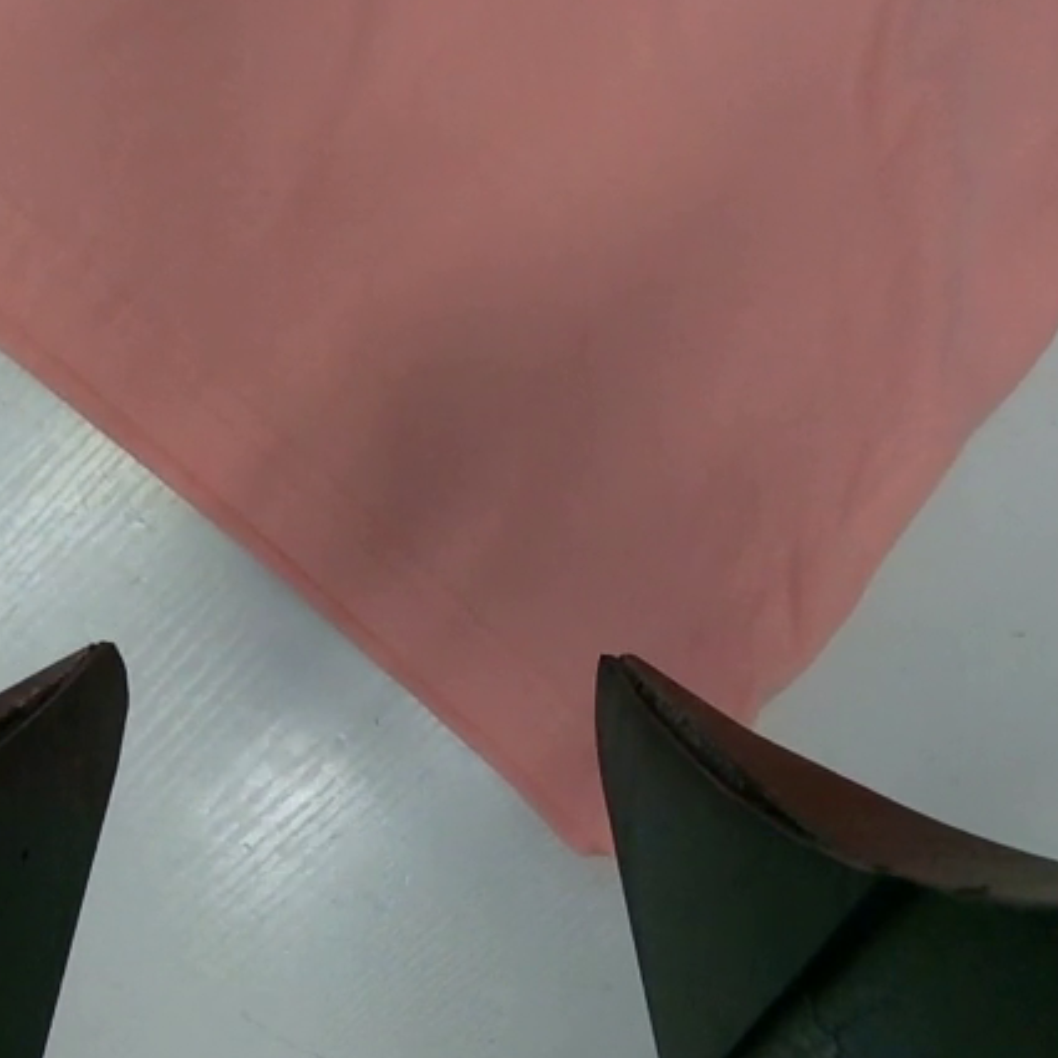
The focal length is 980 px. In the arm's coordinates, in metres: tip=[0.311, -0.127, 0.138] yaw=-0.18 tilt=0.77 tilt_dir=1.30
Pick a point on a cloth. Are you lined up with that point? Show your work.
Cloth: at (566, 299)
Going straight down, the gripper lands at: (339, 563)
Gap right in the picture ≈ 0.064 m
Gap up in the picture ≈ 0.075 m
Picture right, in the arm's axes = (cos(yaw), sin(yaw)) = (cos(-0.18), sin(-0.18)) = (0.984, -0.179)
Picture up, in the arm's axes = (-sin(yaw), cos(yaw)) = (0.179, 0.984)
Move = gap right × picture right + gap up × picture up = 0.064 × (0.984, -0.179) + 0.075 × (0.179, 0.984) = (0.076, 0.062) m
New position = tip + move = (0.311, -0.127) + (0.076, 0.062) = (0.387, -0.065) m
Length of the move = √(0.076² + 0.062²) = 0.098 m
Lined up (within 0.02 m)? 0.098 ≥ 0.02, so no
